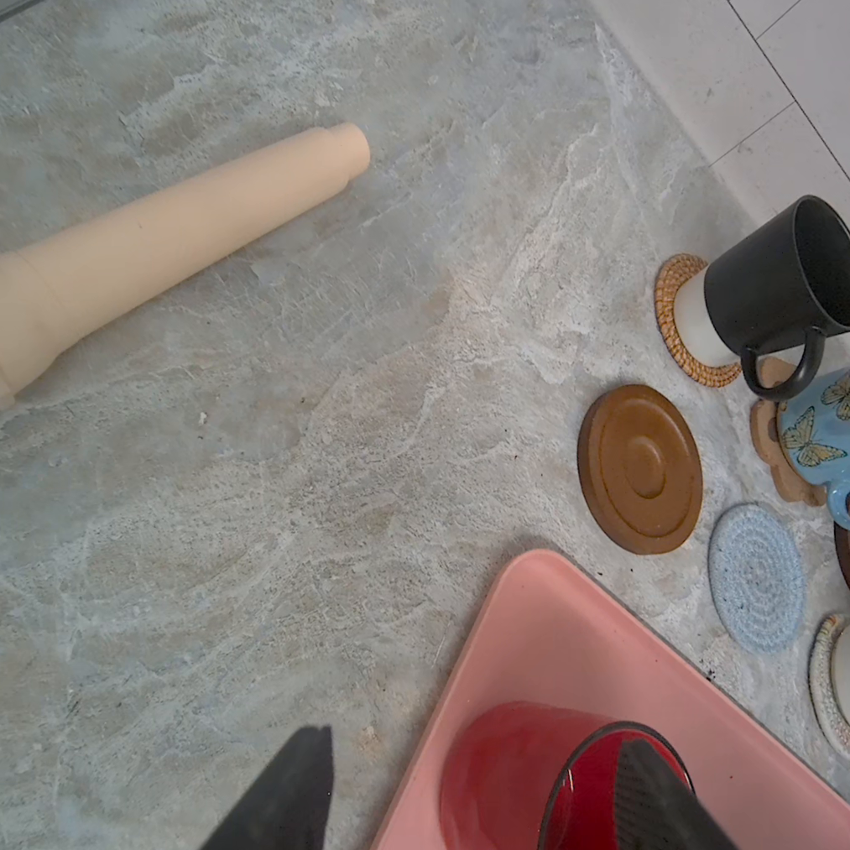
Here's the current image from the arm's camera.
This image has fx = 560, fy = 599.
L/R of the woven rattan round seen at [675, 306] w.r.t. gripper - Right
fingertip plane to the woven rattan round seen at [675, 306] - 14.6 in
